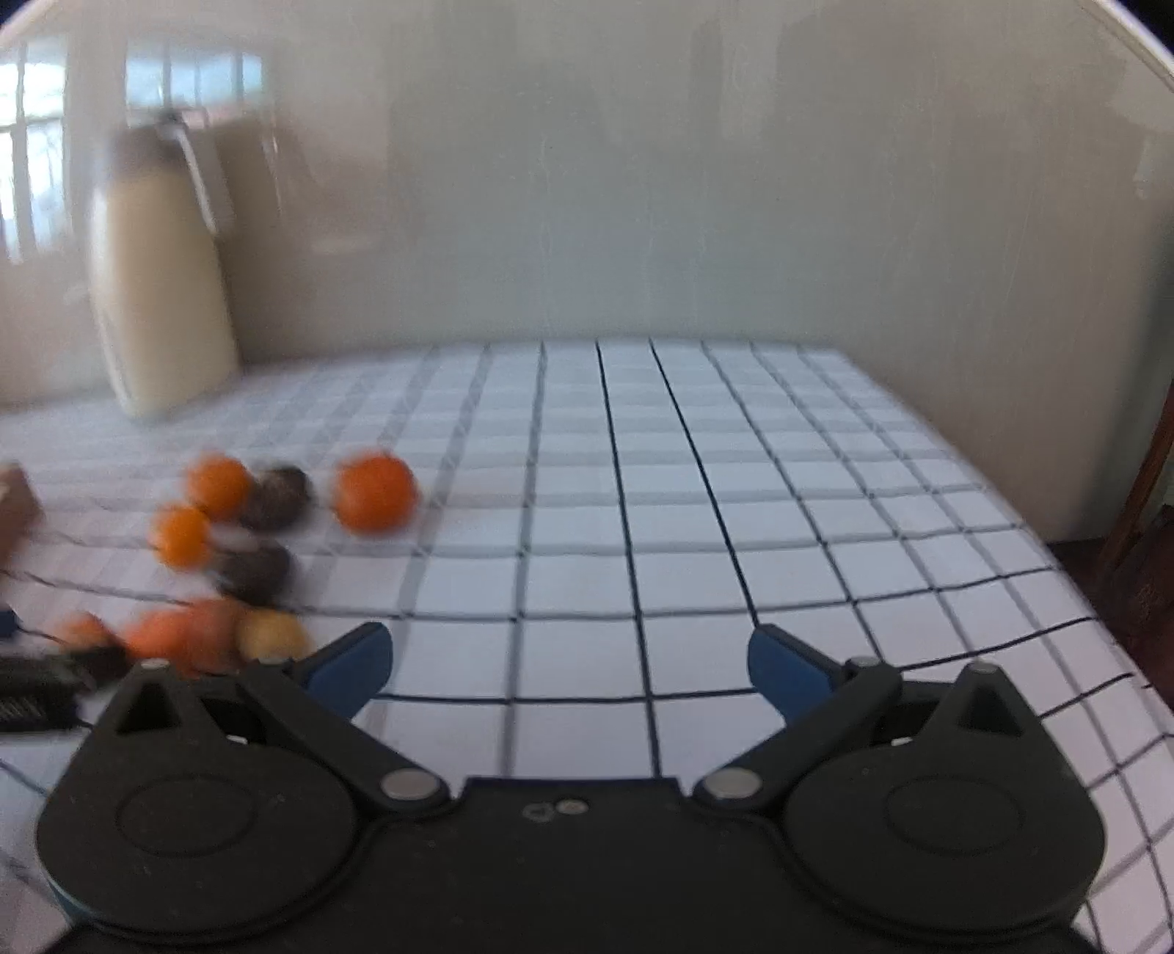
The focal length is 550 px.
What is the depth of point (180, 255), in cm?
33.7
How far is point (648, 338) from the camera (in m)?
0.482
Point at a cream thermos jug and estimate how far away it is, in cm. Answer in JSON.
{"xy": [161, 207], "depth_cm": 30.5}
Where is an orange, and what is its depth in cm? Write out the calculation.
Position in the image: (376, 494)
Opposite edges: (360, 457), (388, 531)
Size in the image = sqrt((388 - 360)^2 + (531 - 457)^2) = 79 px
Actual size ≈ 3.7 cm
Depth = focal length * actual size / size in the image = 550 * 3.7 / 79 = 25.8 cm
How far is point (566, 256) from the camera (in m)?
0.440
